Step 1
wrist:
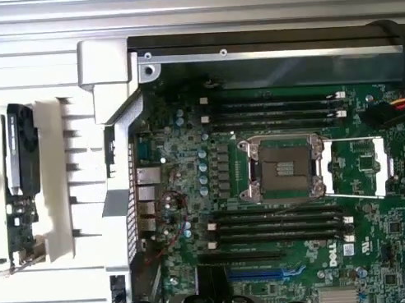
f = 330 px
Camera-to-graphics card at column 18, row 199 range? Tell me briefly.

Looks like 0.310 metres.

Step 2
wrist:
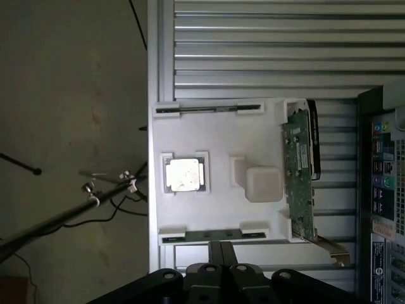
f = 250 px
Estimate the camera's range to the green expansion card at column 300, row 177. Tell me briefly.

About 0.291 metres.

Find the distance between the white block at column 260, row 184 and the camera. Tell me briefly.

It's about 0.199 metres away.

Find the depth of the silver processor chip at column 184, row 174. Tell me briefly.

Estimated at 0.330 metres.

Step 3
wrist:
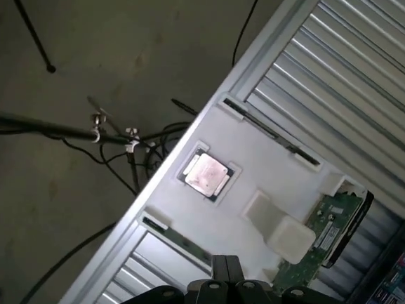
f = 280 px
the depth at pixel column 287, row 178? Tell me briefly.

0.344 metres.

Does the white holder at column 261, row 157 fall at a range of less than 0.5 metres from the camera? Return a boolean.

True

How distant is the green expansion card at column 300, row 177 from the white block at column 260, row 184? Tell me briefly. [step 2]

About 0.115 metres.

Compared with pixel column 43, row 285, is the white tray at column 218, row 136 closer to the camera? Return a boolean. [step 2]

True

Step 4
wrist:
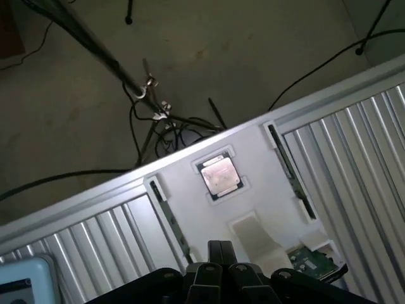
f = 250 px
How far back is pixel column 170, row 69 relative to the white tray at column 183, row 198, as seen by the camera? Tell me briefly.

0.874 metres.

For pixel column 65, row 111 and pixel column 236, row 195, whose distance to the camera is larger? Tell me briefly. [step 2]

Pixel column 65, row 111.

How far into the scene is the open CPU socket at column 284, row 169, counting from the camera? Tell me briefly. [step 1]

0.367 metres or so.

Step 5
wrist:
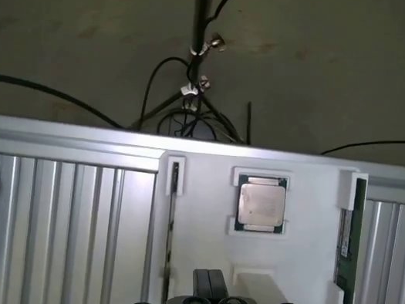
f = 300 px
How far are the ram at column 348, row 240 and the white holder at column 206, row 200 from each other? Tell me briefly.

approx 0.136 metres

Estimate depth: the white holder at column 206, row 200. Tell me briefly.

0.292 metres, roughly.

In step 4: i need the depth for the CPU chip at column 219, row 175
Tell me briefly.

About 0.326 metres.

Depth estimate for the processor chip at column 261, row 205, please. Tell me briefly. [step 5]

Close to 0.282 metres.

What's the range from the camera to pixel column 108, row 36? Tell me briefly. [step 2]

Estimated at 1.211 metres.

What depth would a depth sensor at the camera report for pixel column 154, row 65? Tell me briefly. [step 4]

The depth is 1.214 metres.

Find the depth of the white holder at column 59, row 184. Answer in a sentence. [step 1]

The camera is 0.374 metres from the white holder at column 59, row 184.

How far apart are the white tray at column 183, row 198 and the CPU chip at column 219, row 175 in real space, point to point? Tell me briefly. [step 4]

I'd say 0.059 metres.

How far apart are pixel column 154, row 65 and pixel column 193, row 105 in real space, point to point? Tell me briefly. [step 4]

About 0.276 metres, straight-line.

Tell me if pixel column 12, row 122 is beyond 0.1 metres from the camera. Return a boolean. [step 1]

True

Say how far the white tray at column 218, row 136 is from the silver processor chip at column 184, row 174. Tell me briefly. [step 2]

0.069 metres

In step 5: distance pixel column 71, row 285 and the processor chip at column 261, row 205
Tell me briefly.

Straight line: 0.204 metres.

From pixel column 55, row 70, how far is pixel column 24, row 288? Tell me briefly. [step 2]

Roughly 1.084 metres.

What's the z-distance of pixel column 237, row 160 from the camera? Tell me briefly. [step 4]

Approximately 0.340 metres.

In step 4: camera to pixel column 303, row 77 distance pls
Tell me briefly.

It's about 1.217 metres away.

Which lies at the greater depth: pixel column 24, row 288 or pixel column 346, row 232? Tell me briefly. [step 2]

Pixel column 24, row 288 is deeper.

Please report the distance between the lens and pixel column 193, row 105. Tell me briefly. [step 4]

Depth: 1.203 metres.

